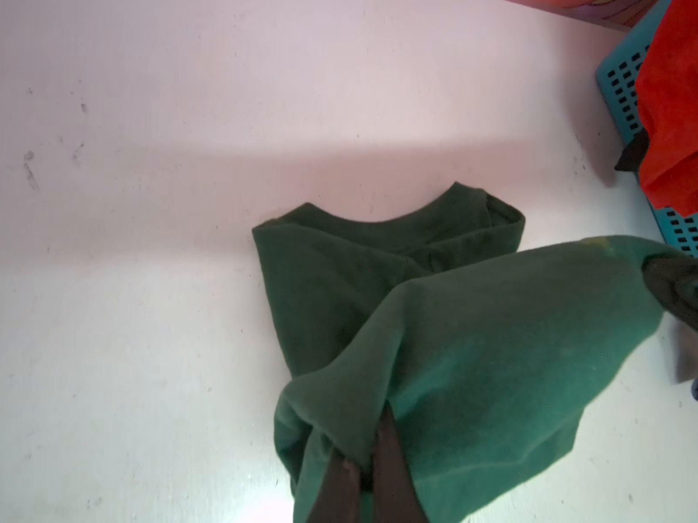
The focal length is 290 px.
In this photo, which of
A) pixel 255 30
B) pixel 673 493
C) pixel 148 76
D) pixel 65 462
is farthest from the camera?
pixel 673 493

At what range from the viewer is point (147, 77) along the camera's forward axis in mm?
215

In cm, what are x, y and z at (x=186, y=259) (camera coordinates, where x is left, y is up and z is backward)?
(11.3, 0.1, -20.8)

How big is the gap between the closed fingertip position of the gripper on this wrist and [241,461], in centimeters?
15.2

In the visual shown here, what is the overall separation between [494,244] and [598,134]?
0.233 meters

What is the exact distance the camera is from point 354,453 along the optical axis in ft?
0.236

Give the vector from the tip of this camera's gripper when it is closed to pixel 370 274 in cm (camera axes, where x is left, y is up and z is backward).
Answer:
(-1.6, 4.0, -13.9)

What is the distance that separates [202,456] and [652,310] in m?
0.271

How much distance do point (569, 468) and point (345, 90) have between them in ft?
1.284

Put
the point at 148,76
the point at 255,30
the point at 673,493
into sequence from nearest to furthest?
the point at 148,76, the point at 255,30, the point at 673,493

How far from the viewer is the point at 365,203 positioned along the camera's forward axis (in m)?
0.251

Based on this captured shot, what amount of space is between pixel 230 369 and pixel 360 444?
16.0 centimetres

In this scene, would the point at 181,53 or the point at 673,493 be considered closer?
the point at 181,53

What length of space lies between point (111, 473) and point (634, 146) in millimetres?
512

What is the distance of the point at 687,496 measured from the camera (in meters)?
0.316

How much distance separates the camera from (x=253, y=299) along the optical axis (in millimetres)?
216

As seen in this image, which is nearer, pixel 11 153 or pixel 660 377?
pixel 11 153

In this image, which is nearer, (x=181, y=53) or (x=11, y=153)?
(x=11, y=153)

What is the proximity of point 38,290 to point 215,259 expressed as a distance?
9.9 centimetres

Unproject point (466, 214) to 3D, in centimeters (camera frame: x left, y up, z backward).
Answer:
(-10.8, 4.0, -26.6)

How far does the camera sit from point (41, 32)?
200 millimetres

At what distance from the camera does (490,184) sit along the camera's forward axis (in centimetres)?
29.0

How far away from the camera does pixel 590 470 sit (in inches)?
11.17

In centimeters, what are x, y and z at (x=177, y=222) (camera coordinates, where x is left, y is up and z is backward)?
(12.0, 2.5, -20.9)

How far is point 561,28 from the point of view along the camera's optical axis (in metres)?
0.348

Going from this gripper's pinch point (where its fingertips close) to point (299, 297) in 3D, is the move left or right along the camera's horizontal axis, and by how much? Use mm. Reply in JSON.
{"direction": "left", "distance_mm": 37}

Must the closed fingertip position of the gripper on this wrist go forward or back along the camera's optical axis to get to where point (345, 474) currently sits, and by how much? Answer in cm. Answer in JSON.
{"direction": "back", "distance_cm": 2.8}
